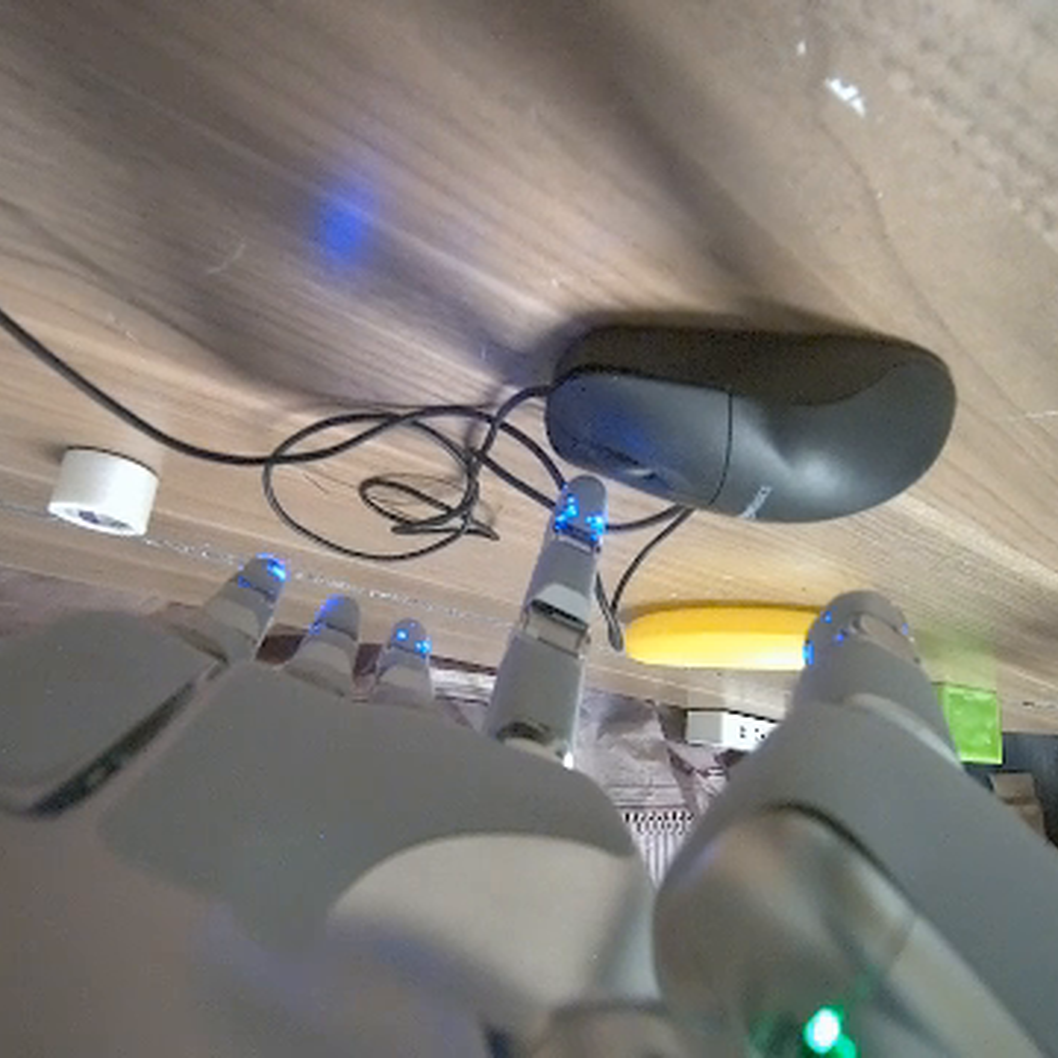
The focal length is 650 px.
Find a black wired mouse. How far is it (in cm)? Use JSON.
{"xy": [771, 427], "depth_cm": 15.5}
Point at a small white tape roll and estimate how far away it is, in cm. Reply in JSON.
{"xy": [104, 483], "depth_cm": 29.4}
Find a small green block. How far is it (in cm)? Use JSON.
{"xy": [974, 709], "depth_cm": 55.7}
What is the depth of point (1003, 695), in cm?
56.9
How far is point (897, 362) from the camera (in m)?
0.15
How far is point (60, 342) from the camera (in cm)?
21.1
